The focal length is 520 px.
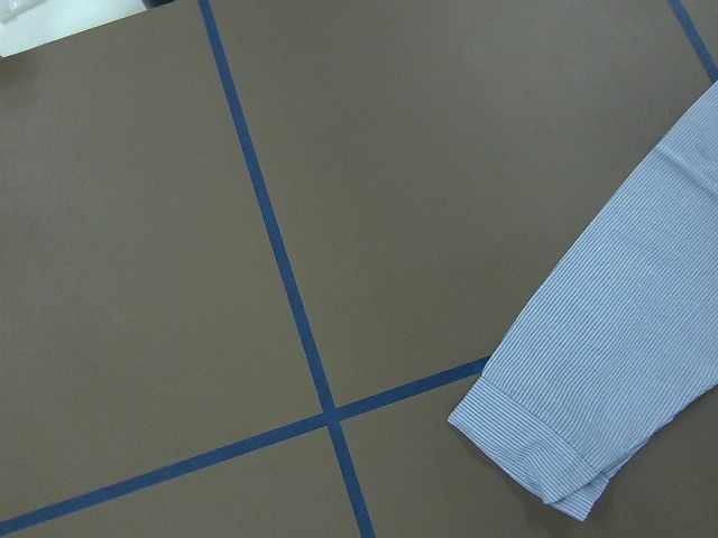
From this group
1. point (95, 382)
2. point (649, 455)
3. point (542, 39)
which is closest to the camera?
point (649, 455)

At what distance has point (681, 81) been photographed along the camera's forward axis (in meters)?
0.446

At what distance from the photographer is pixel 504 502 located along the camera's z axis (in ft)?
1.254

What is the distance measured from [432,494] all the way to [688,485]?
187 millimetres

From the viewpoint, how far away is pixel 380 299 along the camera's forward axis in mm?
417

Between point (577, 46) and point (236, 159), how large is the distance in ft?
1.028

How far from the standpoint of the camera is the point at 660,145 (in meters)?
0.430

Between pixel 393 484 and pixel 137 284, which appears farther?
pixel 137 284

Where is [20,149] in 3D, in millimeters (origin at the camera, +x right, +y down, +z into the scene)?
(-298, -108, 458)

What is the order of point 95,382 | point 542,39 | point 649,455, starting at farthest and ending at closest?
point 542,39 → point 95,382 → point 649,455

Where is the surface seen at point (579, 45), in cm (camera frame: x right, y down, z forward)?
(19.3, -19.9, 45.6)

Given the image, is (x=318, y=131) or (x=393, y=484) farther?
(x=318, y=131)

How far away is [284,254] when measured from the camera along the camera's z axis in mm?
428

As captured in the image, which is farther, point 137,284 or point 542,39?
point 542,39

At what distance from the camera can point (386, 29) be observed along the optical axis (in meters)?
0.467

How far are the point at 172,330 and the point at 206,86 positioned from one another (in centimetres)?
21.6

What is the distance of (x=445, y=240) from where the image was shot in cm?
42.5

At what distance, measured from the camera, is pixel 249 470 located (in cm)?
39.3

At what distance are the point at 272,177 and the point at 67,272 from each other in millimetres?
186

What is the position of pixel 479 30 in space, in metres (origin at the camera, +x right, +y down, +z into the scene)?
(0.107, -0.215, 0.463)

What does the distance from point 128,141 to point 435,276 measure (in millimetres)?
290

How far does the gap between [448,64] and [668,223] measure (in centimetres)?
22.6

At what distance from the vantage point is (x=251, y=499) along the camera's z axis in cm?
38.9
